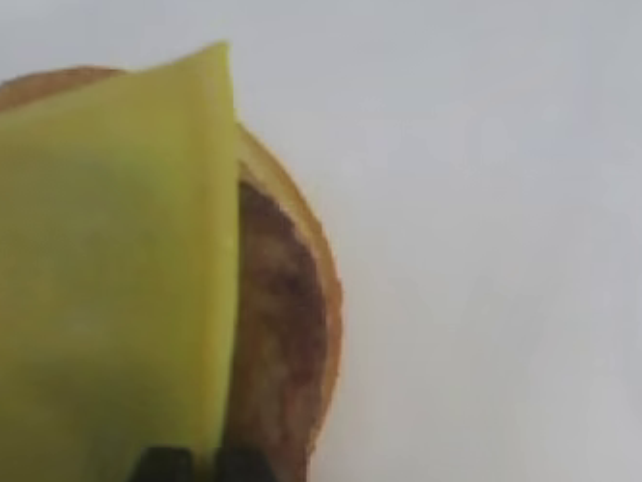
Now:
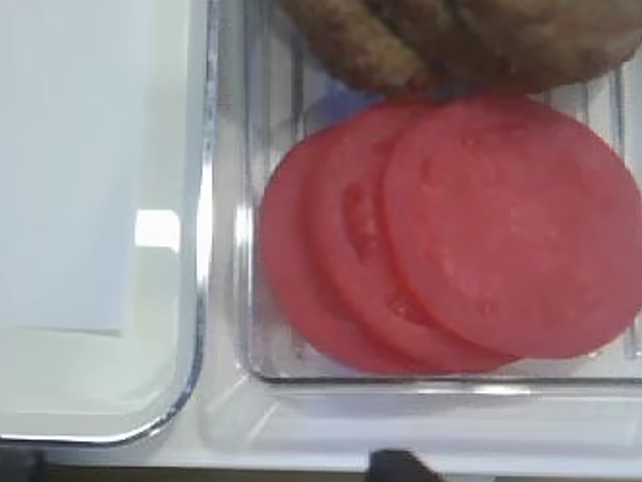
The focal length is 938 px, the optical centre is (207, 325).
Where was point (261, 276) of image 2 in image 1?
out of view
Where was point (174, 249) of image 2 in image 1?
out of view
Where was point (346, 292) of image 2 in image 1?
out of view
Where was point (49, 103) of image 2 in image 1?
out of view
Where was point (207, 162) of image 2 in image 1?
out of view
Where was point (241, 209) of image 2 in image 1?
out of view
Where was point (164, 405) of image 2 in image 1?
out of view
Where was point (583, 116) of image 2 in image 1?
out of view
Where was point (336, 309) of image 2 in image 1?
out of view
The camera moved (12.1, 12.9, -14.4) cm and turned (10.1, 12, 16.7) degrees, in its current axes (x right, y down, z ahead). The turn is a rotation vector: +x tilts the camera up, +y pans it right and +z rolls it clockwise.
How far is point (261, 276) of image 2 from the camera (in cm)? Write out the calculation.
Same point in image 1: out of view, so can't triangulate
Depth ≈ 26.9 cm
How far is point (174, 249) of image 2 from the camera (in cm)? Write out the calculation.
Same point in image 1: out of view, so can't triangulate
Depth ≈ 29.6 cm
